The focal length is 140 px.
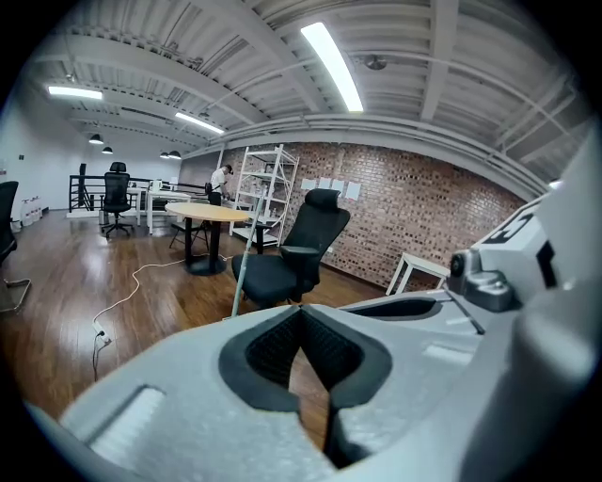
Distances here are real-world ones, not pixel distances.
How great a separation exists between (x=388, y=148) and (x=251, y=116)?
9.653 feet

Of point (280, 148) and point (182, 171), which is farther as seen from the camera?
point (182, 171)

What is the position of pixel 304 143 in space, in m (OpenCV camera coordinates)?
(0.091, -2.102, 2.773)

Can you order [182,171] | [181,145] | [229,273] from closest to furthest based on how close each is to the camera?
[229,273] → [181,145] → [182,171]

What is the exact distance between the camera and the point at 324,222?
109.3 cm

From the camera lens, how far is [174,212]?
1.080 metres

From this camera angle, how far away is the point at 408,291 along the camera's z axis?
6.716ft

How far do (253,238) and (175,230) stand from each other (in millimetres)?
1806

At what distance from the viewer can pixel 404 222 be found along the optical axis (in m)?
2.030

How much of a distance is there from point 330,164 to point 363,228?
54.57 inches

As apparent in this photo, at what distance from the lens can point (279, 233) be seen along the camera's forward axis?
10.514 ft

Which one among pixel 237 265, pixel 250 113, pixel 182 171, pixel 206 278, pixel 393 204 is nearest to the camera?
pixel 237 265

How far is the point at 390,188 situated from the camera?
2.086 m

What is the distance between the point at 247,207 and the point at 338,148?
8.623 feet

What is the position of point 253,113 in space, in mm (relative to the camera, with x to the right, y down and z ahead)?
(-1067, -2885, 2535)

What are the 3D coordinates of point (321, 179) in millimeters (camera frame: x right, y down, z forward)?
(417, -1190, 2675)

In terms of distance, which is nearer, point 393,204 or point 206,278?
point 206,278

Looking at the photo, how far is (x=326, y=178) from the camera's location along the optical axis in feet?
8.592

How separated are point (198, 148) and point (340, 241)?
6.971 meters

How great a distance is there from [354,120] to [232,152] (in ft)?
12.555

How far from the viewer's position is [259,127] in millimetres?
2873

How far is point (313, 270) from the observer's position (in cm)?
101.4

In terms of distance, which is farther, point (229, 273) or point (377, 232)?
point (377, 232)
